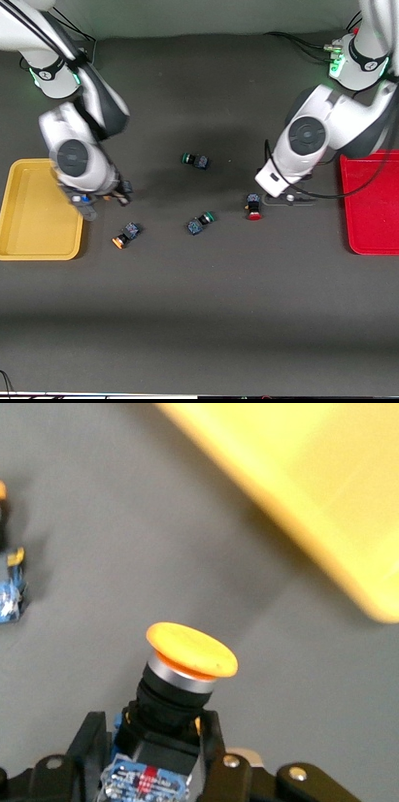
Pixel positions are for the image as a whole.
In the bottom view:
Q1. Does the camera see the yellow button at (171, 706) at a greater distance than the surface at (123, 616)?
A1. Nope

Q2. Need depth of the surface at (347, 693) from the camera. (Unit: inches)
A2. 12.7 inches

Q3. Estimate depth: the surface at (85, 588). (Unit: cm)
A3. 24.5 centimetres

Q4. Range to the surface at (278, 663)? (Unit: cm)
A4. 29.7 centimetres

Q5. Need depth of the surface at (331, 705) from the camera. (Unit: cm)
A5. 32.1 centimetres

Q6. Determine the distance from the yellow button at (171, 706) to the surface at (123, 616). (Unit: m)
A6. 0.126 metres

